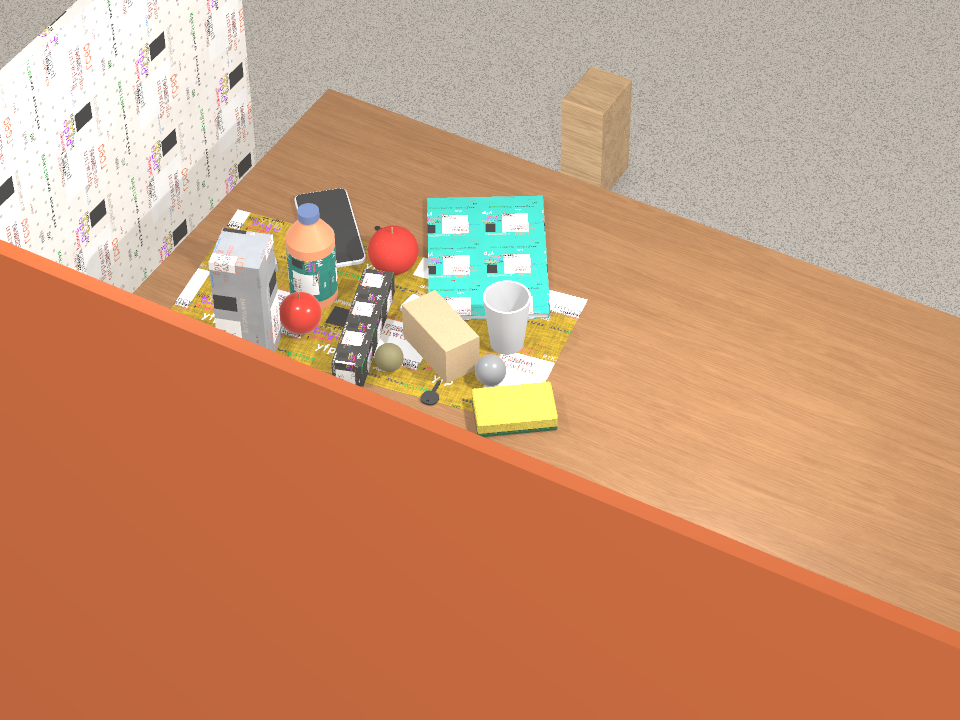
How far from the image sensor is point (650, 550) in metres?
2.739

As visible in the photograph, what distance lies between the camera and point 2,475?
10.910 feet

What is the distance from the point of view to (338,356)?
3504 millimetres

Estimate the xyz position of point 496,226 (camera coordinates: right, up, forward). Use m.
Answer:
(0.024, 0.192, 3.731)

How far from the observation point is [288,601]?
316.8 cm

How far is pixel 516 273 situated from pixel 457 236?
11.4cm

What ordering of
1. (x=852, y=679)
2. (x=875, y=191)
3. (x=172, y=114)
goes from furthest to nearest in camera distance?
(x=875, y=191)
(x=172, y=114)
(x=852, y=679)

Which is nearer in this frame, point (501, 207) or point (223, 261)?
point (223, 261)

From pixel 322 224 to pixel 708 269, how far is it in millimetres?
556

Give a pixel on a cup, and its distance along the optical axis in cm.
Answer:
(507,315), 349.4 cm

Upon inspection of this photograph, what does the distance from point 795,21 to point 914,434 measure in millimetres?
2318

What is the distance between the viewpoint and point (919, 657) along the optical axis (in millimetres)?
2625

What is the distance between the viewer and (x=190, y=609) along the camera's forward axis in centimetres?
329.9

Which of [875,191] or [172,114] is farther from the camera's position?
[875,191]

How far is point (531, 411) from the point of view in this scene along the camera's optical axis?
344.9 cm

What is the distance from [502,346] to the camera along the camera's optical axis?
354.7 cm

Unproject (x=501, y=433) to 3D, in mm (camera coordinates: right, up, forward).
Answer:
(29, -98, 3449)

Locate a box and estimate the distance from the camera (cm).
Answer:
(440, 336), 349.8 cm

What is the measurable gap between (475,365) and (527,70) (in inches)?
81.27
